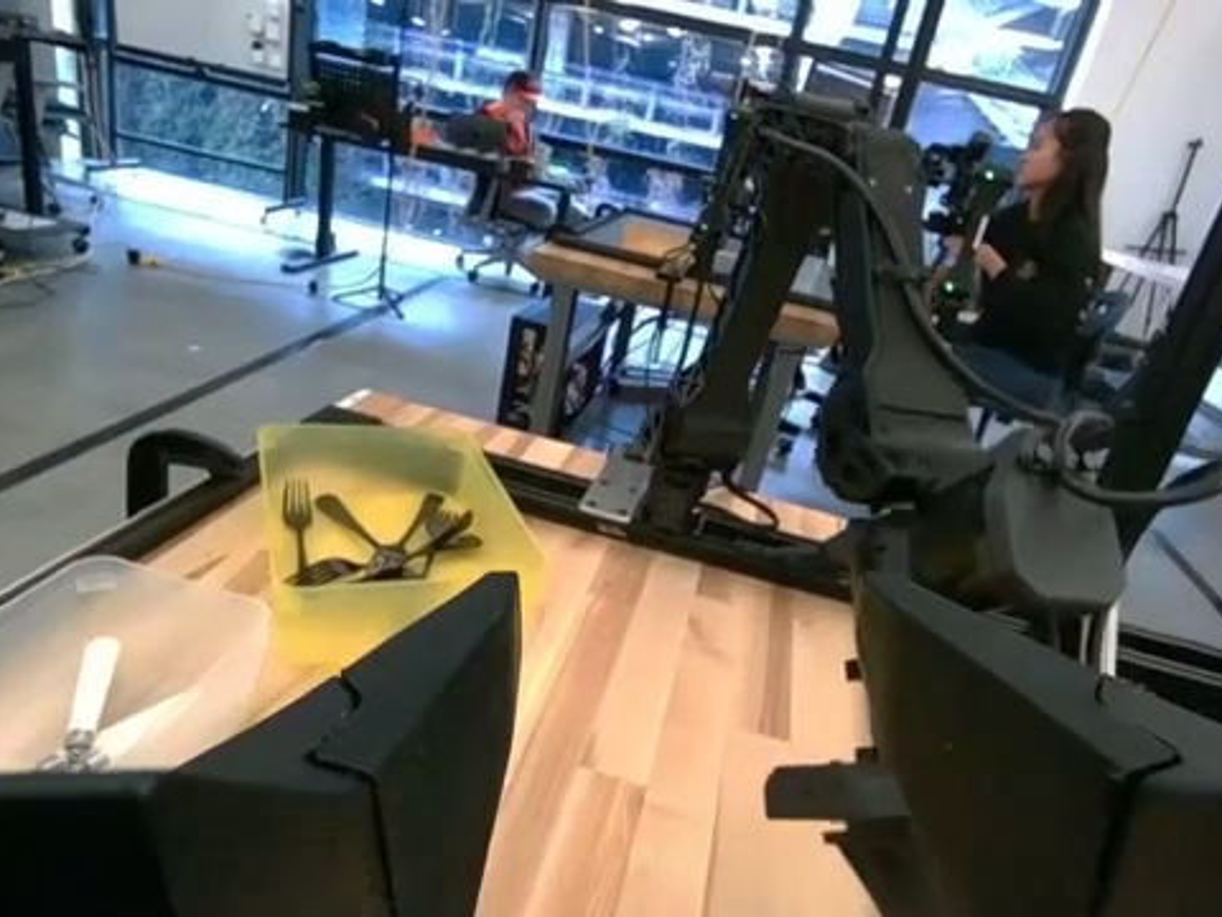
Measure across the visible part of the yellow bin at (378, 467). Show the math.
True size ≈ 19.6 cm
Edge pixels: (269, 549), (525, 529)
Apparent size = sqrt((525 - 269)^2 + (549 - 529)^2) = 257 px
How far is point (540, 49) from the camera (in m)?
4.172
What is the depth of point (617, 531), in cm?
77.3
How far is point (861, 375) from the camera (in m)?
0.427
